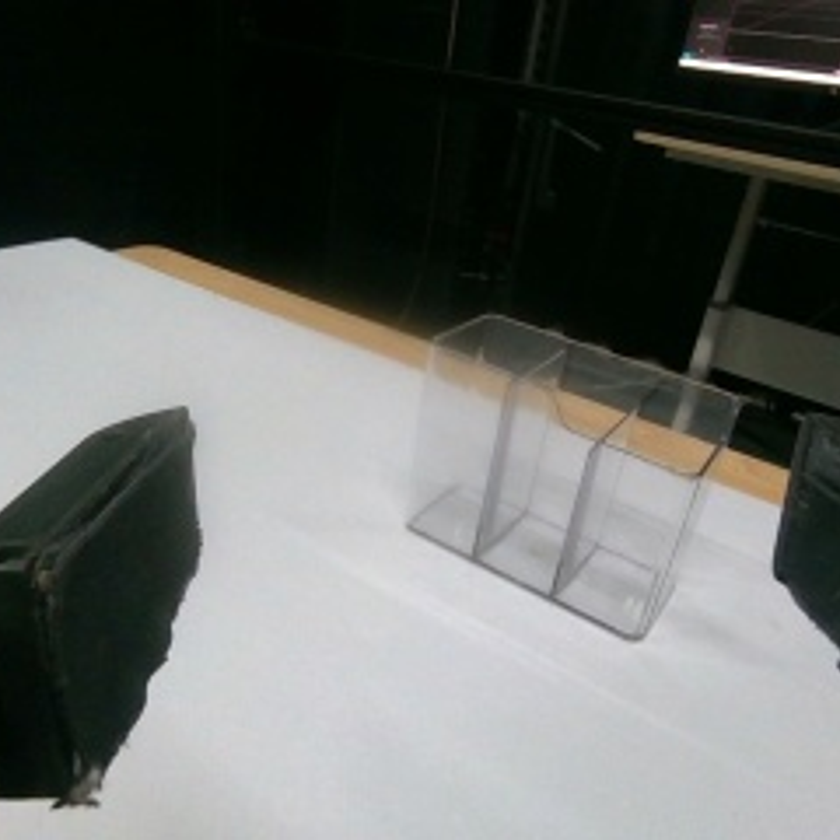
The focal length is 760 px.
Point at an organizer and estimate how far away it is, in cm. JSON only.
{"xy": [568, 446], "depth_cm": 31.5}
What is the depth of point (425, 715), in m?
0.283
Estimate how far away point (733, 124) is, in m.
1.006
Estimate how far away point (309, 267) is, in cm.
188.0
